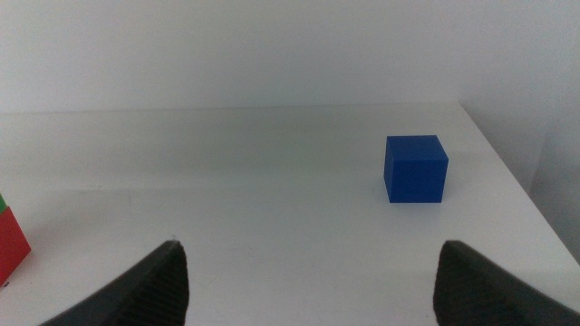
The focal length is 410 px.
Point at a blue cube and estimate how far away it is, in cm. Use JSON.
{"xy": [415, 157], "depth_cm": 39.0}
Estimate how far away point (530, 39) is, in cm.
57.2
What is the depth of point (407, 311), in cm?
30.5
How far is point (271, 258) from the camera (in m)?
0.36
